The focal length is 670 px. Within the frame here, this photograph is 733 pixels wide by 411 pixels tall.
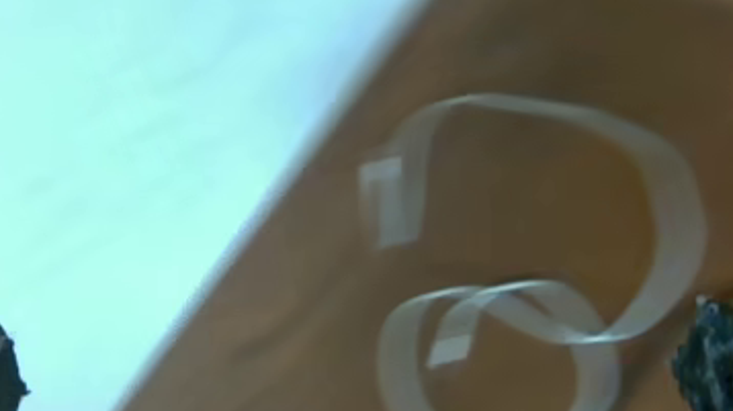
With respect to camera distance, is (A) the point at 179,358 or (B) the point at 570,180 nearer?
(B) the point at 570,180

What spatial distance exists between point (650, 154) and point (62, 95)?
37.1cm

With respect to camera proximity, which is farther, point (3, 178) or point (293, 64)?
point (293, 64)

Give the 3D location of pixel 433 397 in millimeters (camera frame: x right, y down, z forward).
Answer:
(40, 117, 425)

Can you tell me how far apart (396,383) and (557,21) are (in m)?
0.276

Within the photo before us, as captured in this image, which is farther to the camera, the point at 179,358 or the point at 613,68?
the point at 179,358

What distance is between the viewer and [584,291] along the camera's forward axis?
0.399 meters

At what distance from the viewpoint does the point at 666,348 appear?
14.43 inches

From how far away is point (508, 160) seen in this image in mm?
456

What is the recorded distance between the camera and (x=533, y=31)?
483 millimetres

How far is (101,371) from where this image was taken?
54.7cm

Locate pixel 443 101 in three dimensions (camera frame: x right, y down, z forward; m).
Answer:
(0.058, -0.080, 0.504)

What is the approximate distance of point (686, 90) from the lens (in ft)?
1.338

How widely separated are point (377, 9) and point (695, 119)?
262mm

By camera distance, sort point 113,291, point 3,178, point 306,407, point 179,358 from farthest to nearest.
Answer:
1. point 179,358
2. point 113,291
3. point 306,407
4. point 3,178

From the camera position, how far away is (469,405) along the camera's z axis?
0.411 m

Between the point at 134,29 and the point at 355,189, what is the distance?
0.201m

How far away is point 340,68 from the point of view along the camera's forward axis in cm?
55.2

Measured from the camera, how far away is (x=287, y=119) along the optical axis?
0.544 m

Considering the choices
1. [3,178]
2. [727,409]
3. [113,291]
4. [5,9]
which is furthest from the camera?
[113,291]

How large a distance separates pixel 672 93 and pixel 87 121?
1.240ft

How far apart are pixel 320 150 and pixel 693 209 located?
0.928ft

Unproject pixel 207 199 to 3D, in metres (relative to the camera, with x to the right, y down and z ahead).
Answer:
(-0.128, -0.006, 0.531)
